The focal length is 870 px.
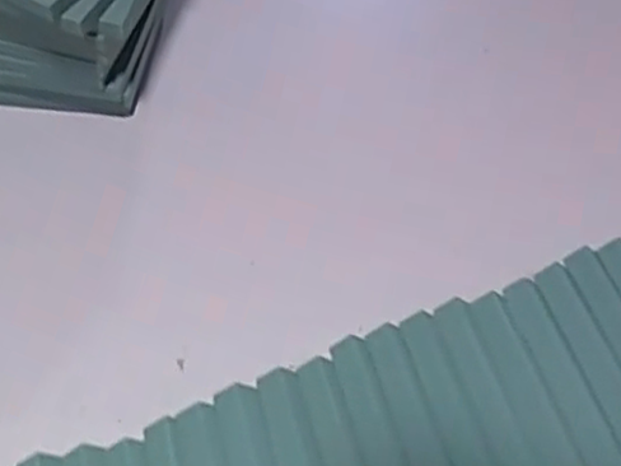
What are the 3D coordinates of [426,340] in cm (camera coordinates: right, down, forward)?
(4.7, 4.3, 35.9)

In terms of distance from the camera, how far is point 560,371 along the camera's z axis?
358 millimetres

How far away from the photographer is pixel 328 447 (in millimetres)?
329

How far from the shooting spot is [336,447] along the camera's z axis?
1.083 feet

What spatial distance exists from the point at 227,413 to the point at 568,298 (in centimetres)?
15.2

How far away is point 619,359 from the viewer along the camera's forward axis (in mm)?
363

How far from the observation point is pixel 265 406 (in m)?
0.335

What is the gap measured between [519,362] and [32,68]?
0.364m

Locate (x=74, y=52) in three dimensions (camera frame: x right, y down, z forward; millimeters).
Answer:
(-147, -112, 524)

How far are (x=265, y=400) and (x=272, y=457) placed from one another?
0.074 ft

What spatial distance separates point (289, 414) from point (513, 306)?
0.350 feet

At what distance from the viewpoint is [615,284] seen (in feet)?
1.240

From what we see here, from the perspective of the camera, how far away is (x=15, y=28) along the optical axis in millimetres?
517

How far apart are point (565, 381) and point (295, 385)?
10.8 cm

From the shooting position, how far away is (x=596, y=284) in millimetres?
377

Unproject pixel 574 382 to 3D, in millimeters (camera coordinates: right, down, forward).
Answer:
(104, 59, 356)

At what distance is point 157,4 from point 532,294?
14.23 inches

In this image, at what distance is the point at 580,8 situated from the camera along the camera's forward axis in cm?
71.5
